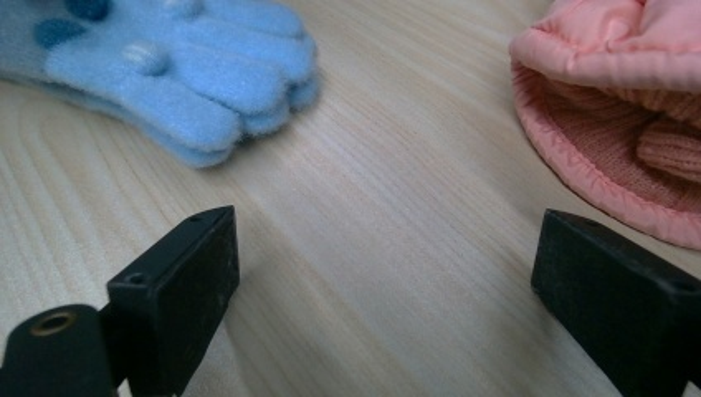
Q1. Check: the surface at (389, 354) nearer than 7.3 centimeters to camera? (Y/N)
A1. N

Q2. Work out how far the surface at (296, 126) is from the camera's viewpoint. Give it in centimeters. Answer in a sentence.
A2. The surface at (296, 126) lies at roughly 12.8 centimeters from the camera.

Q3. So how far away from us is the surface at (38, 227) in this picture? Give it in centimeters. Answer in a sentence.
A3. Seen from the camera, the surface at (38, 227) lies at a depth of 11.1 centimeters.

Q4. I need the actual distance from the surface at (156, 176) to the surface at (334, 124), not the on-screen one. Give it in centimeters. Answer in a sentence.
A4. Between the surface at (156, 176) and the surface at (334, 124), the distance is 6.3 centimeters.

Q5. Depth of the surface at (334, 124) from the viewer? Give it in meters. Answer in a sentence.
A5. Seen from the camera, the surface at (334, 124) lies at a depth of 0.129 meters.

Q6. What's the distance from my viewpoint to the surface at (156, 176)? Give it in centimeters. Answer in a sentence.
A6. The estimated depth of the surface at (156, 176) from the camera is 11.9 centimeters.

